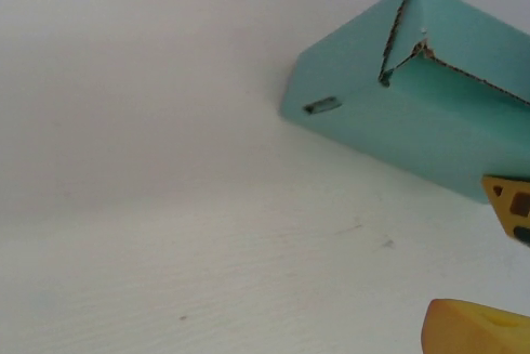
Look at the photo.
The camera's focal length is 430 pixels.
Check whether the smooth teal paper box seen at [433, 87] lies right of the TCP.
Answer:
yes
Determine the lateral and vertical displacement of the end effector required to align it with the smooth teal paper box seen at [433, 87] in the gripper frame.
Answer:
Go 8.2cm to the right and 2.8cm up.
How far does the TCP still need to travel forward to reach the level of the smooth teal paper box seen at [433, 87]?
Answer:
It's 8.8cm.
